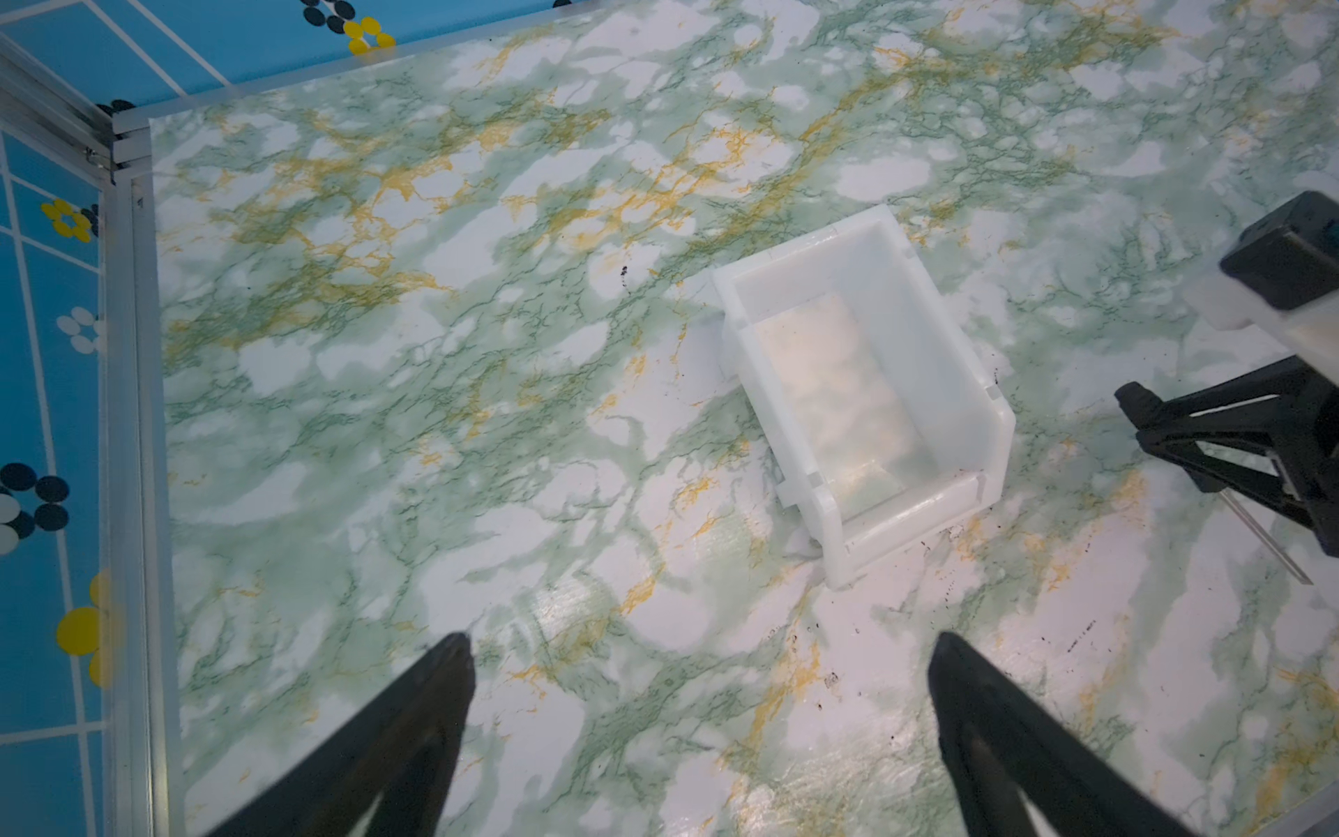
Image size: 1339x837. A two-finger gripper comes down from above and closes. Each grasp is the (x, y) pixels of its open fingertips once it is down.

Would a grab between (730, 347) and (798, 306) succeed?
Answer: No

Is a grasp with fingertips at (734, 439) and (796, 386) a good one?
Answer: Yes

